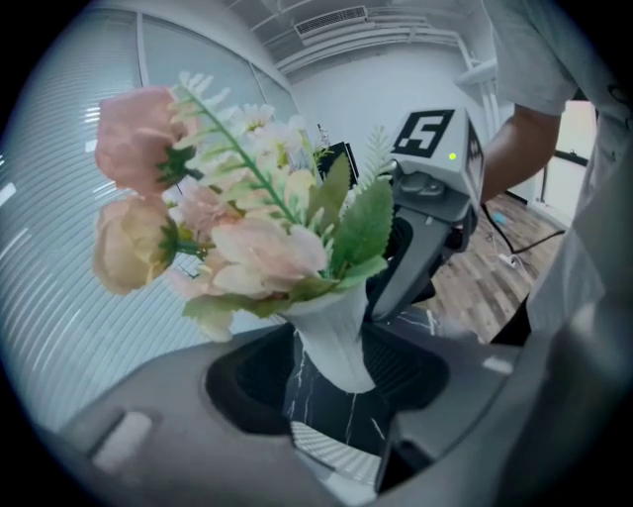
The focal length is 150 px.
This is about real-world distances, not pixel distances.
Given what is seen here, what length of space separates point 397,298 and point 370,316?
0.03 meters

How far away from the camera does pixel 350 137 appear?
193.4cm

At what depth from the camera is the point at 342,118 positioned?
5.867 ft

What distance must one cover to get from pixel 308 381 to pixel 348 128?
2721mm

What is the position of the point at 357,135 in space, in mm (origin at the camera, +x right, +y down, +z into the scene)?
(525, -1777, 1914)

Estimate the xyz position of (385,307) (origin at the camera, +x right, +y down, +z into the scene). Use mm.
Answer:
(49, 45, 109)

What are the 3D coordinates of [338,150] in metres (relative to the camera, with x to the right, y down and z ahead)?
(0.148, -0.966, 1.260)

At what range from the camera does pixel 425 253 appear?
0.347ft

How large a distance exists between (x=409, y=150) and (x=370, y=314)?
0.15 m

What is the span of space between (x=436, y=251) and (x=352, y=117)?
2.65 meters

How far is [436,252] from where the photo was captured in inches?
4.06

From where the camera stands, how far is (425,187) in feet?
0.35

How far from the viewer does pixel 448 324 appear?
1.004 feet

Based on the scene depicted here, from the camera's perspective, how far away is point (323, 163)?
1337mm

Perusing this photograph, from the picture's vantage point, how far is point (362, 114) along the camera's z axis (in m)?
1.75

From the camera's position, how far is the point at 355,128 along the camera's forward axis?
73.28 inches

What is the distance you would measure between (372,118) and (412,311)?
2659 millimetres
